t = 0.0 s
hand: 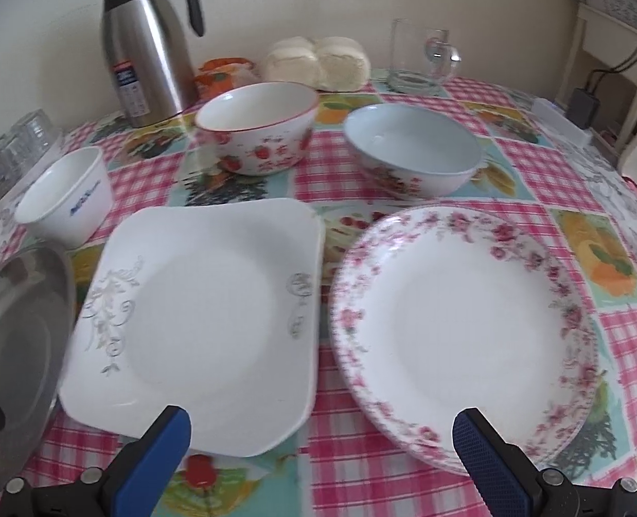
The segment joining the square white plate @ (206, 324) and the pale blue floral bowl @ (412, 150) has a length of 22.3cm.
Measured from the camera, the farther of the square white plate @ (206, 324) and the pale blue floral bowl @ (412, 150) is the pale blue floral bowl.
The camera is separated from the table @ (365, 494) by 12.8cm.
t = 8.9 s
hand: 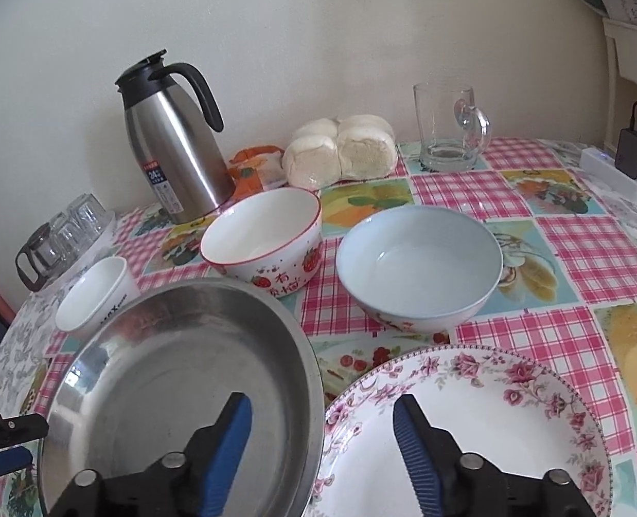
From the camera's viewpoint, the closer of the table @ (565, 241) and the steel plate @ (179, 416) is the steel plate.
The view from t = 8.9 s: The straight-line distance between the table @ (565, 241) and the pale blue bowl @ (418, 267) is 17.6cm.
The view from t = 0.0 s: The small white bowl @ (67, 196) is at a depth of 21.3cm.
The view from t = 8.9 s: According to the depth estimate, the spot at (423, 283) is 22.4cm from the camera.
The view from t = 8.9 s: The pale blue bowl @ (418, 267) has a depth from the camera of 23.5cm.
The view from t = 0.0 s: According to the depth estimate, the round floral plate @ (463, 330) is 18.4cm from the camera.
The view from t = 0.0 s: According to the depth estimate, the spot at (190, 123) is 39.0cm from the camera.
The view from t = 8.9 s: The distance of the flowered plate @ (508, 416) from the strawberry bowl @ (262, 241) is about 28.0cm.
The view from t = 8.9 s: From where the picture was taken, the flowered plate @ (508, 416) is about 14.8cm away.
